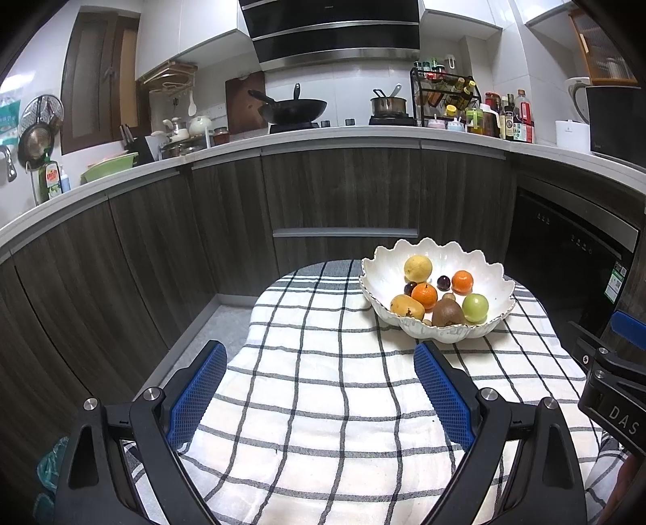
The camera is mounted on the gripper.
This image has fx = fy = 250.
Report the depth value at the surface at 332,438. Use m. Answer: 0.233 metres or so.
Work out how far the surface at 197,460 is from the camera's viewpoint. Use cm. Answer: Depth: 19.8 centimetres.
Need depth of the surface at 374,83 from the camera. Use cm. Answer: Roughly 106.6 centimetres from the viewpoint.
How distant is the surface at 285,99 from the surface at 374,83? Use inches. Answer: Approximately 20.7 inches.
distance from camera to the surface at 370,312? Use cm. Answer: 42.9 centimetres from the camera.
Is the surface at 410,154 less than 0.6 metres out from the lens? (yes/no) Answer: No
